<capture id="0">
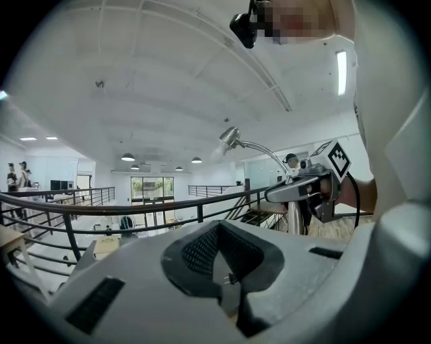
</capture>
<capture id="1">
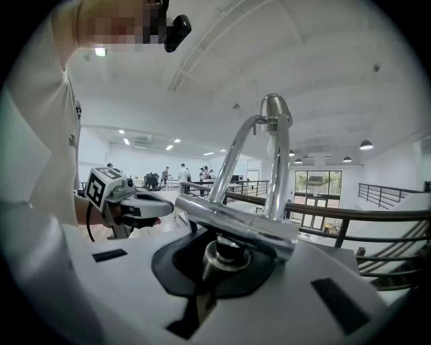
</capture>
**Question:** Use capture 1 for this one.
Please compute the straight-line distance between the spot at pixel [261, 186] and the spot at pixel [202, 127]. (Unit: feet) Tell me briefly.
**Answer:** 16.7 feet

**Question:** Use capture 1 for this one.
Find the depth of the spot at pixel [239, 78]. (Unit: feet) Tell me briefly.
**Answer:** The depth is 6.8 feet.

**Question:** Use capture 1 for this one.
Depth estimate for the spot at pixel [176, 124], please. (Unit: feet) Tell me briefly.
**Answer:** It's about 8.2 feet away.

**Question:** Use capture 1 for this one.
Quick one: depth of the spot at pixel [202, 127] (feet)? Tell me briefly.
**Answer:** Looks like 9.8 feet.

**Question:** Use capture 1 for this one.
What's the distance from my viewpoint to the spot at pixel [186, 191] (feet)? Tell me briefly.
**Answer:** 8.6 feet or so.

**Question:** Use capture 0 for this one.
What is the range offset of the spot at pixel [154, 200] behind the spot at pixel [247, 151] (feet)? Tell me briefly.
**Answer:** About 9.9 feet.

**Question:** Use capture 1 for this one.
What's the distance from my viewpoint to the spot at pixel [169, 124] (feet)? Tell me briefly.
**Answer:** 7.8 feet or so.

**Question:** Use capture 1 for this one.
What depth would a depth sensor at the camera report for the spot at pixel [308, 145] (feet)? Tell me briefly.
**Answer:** Close to 16.6 feet.

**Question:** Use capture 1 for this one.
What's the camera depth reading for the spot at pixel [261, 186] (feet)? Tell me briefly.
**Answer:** It's roughly 19.9 feet from the lens.

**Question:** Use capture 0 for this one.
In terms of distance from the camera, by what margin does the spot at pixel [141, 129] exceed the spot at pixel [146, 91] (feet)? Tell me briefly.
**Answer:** 5.8 feet behind.

